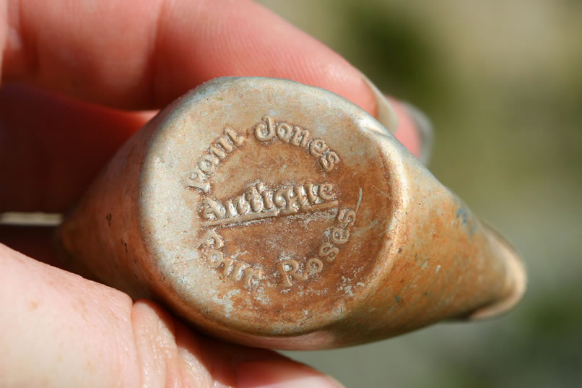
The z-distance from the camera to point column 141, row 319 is 11 cm.
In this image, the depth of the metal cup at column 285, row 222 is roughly 11 cm.
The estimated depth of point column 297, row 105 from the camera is 11 cm.
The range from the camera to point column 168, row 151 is 11 cm.
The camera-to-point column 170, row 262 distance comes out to 11 cm.
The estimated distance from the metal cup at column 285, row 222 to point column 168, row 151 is 2 cm.
